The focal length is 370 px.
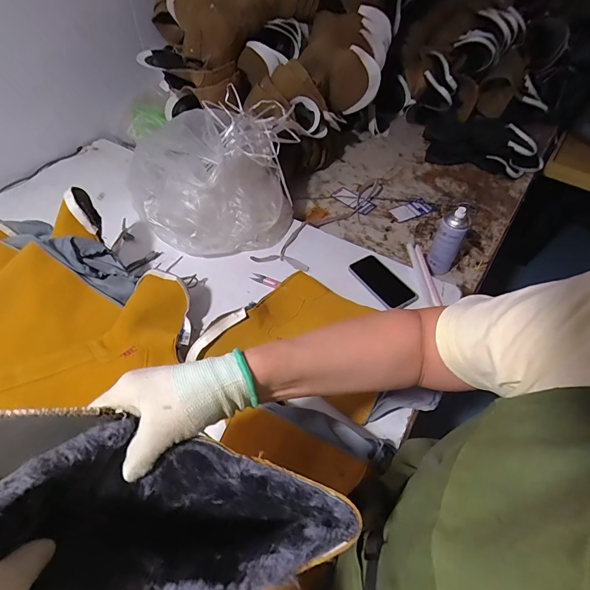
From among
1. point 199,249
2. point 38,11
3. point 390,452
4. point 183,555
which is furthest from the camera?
point 38,11

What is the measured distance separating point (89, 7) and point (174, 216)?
0.853 metres

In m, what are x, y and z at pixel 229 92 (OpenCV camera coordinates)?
(-0.144, -0.447, 0.810)

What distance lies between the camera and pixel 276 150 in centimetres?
82.1

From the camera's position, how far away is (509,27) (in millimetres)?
1283

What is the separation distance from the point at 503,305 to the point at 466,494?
0.482 ft

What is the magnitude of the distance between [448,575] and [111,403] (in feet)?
0.824

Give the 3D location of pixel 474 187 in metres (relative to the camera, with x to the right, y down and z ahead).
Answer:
(0.570, -0.342, 1.163)

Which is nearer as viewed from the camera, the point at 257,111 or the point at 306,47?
the point at 257,111

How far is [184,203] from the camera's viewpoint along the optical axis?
75.2 centimetres

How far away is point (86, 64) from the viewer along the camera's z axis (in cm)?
115.0

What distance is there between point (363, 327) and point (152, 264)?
2.162 feet

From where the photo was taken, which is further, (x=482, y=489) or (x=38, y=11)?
(x=38, y=11)

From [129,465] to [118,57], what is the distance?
4.424ft

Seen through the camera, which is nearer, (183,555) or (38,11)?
(183,555)

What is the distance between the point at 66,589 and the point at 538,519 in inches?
10.64

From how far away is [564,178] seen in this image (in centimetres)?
147.9

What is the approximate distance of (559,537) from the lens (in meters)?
0.161

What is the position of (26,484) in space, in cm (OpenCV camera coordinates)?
(-16.1, 11.4, 22.0)

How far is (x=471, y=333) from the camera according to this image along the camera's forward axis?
302 mm

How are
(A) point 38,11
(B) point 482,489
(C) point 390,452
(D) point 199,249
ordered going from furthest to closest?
(A) point 38,11 > (D) point 199,249 > (C) point 390,452 > (B) point 482,489

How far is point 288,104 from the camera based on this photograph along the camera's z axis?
1.022 m

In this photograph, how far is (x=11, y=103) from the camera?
1055mm
